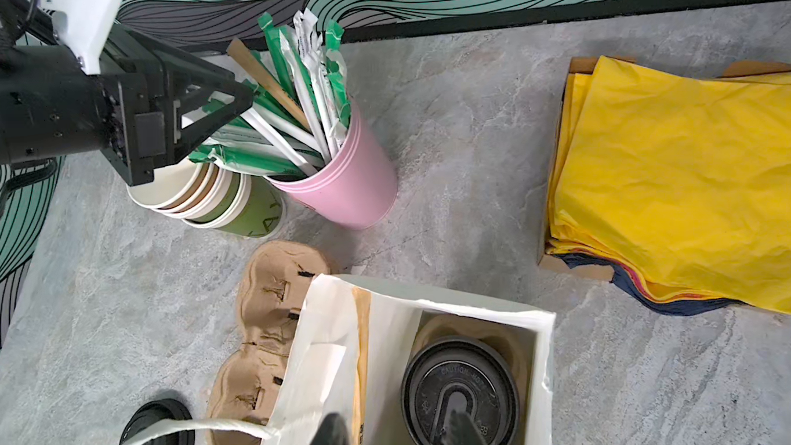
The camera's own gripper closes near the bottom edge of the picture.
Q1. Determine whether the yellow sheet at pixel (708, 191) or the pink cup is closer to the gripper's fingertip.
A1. The pink cup is nearer.

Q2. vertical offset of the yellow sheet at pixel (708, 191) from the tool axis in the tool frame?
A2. It's 5.9 cm down.

